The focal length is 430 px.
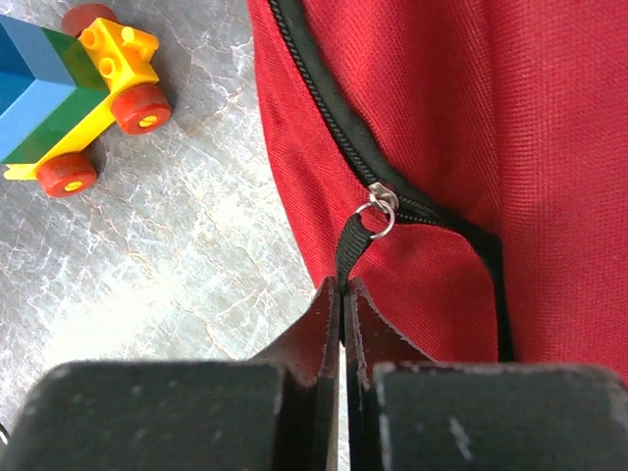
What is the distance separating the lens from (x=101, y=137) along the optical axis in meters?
0.26

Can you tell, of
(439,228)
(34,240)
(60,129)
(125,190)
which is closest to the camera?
(439,228)

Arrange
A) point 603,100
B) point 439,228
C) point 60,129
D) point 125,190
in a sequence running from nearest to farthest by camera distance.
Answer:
point 603,100, point 439,228, point 60,129, point 125,190

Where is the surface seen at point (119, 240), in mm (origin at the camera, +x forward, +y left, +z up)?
(264, 116, -3)

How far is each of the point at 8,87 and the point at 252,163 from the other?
0.10 m

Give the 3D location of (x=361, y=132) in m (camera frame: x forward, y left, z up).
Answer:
(0.126, -0.014, 0.031)

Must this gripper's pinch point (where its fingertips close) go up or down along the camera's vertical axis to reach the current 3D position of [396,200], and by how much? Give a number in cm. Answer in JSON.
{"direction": "up", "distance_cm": 2.8}

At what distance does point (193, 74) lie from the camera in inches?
8.97

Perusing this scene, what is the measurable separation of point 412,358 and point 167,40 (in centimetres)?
21.8

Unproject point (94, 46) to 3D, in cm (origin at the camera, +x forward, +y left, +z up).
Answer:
(20.8, 10.3, 8.9)

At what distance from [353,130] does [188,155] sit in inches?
5.40

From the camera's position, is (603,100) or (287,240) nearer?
(603,100)

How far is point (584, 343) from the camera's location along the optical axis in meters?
0.12

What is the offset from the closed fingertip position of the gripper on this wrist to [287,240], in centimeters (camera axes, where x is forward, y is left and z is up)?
(7.7, 2.4, 1.4)

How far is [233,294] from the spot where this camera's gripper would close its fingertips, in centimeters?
11.1

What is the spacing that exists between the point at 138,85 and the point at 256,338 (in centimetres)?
14.5

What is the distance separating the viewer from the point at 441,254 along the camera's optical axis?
0.14 m

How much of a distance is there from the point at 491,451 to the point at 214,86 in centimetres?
22.6

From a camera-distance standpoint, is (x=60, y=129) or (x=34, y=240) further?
(x=34, y=240)

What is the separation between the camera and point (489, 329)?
0.454ft

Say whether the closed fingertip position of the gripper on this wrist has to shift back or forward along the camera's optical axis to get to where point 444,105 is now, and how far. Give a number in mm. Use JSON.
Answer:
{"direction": "back", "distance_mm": 20}

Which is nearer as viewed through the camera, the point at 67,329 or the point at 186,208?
the point at 186,208

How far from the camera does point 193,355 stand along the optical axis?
10.26 inches

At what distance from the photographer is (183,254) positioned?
25.0cm

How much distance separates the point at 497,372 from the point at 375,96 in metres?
0.10

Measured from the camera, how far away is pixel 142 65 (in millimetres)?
218

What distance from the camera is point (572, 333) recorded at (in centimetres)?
12.2
